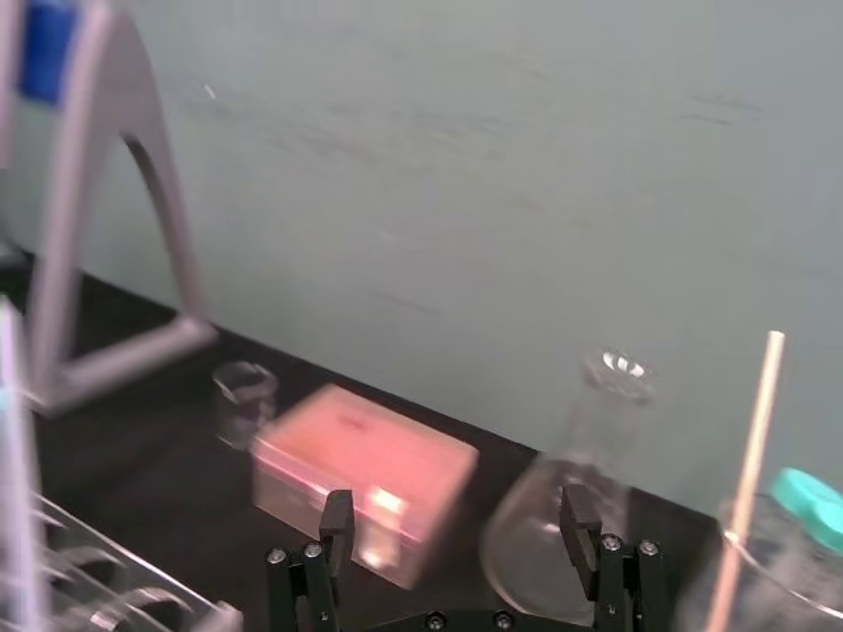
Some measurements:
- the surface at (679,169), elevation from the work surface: 0.228 meters
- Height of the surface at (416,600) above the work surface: 0.000 meters
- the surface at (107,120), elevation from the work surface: 0.204 meters
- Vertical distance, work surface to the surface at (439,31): 0.321 meters
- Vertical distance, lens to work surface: 0.263 meters
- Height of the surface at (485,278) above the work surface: 0.045 meters
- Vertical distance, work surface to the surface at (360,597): 0.000 meters
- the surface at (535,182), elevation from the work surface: 0.178 meters
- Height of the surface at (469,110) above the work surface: 0.242 meters
